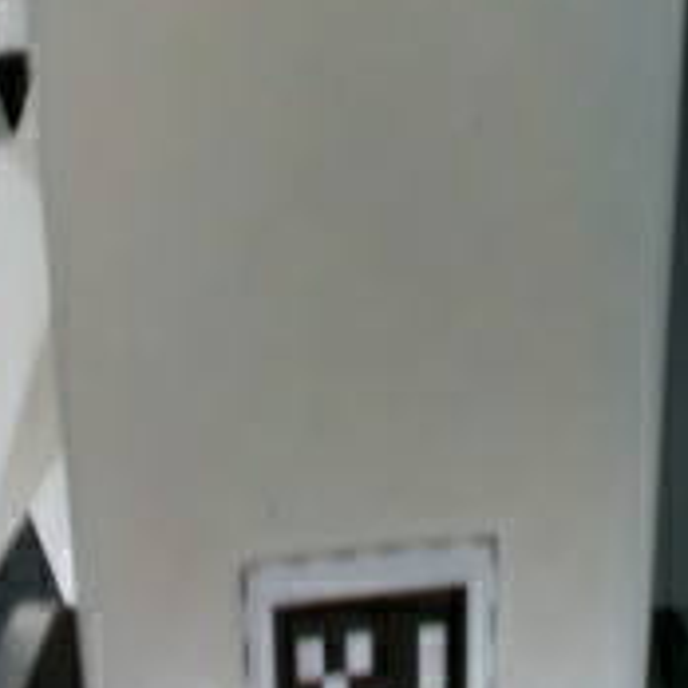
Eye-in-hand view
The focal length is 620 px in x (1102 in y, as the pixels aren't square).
At what distance from the camera does the point at <666, 488> appear? (Unit: cm) Reply in plain English.
=> It's roughly 24.7 cm from the lens.
If I'm looking through this camera, how far away is the point at <674, 488>? (Unit: cm) Reply in plain English.
=> 24.7 cm from the camera.
Checking: how far is the point at <670, 579> from my camera right now? (Unit: cm) Reply in plain English.
=> Its depth is about 25.3 cm.
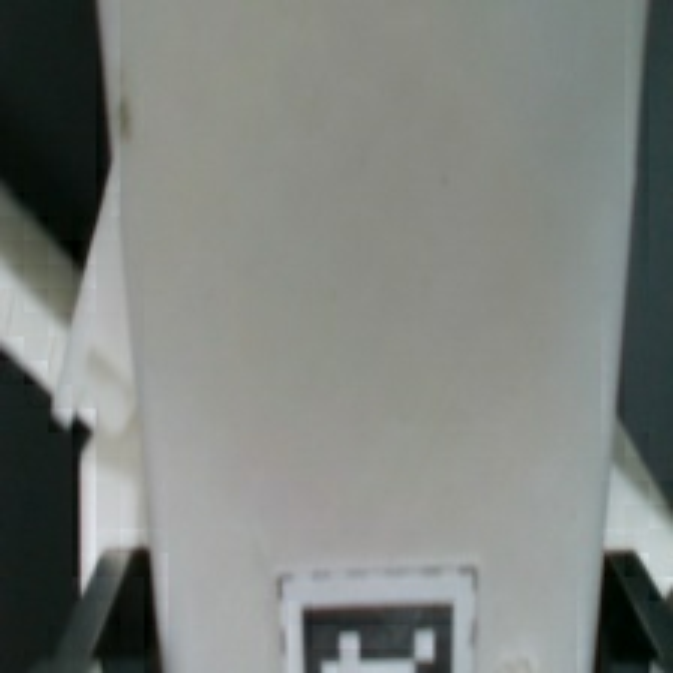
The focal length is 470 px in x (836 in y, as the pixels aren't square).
At what distance from the camera does the point at <100, 169> appear? (Unit: cm) Reply in plain English.
=> It's roughly 22.3 cm from the lens.
If I'm looking through this camera, how far away is the point at <629, 310>? (Unit: cm) Reply in plain English.
=> 22.7 cm from the camera.
Checking: how far is the point at <76, 79> from my camera right now? (Unit: cm) Reply in plain English.
=> Its depth is about 21.6 cm.
